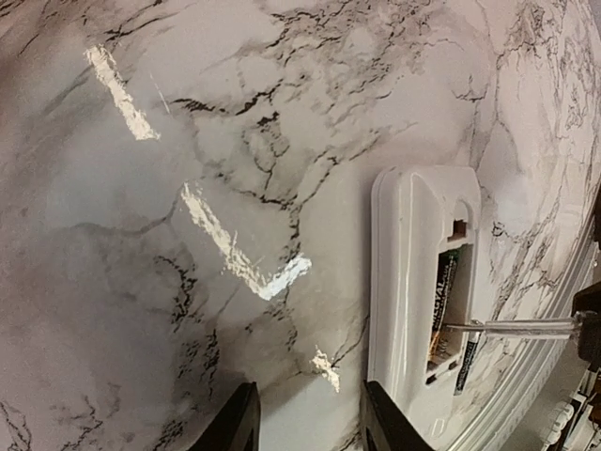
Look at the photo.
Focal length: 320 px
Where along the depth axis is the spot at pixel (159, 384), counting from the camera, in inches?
about 3.2 in
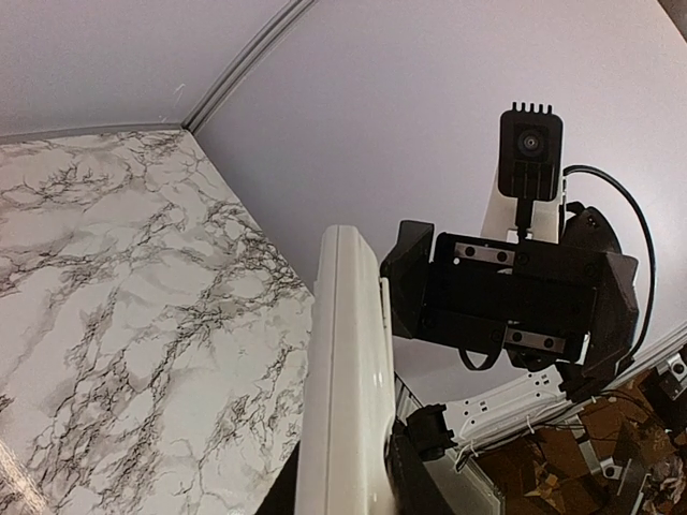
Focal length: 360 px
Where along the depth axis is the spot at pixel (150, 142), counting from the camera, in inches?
about 23.0 in
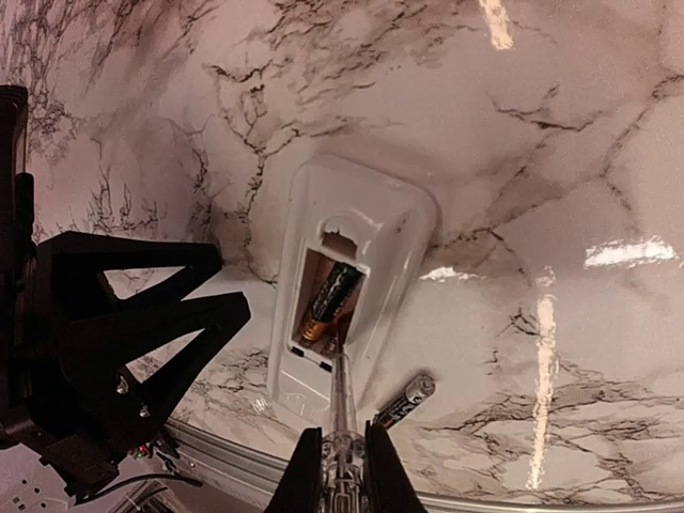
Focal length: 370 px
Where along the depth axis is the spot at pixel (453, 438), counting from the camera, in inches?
about 6.2 in
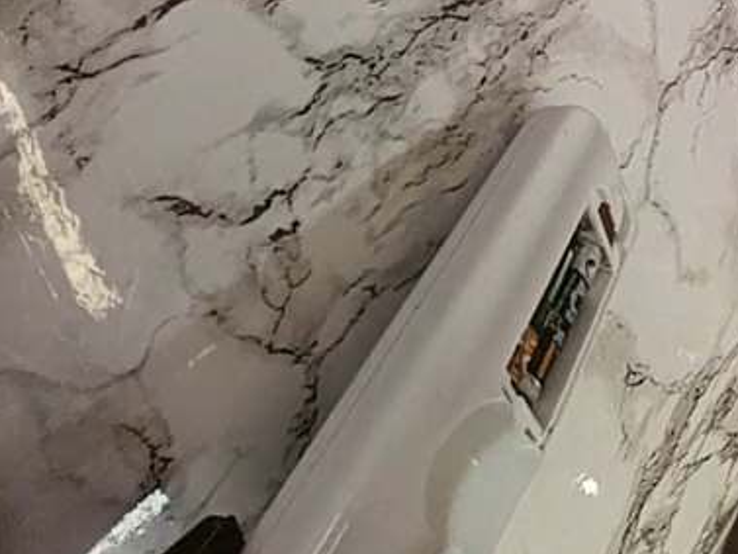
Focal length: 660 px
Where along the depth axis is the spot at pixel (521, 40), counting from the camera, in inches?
about 6.1 in
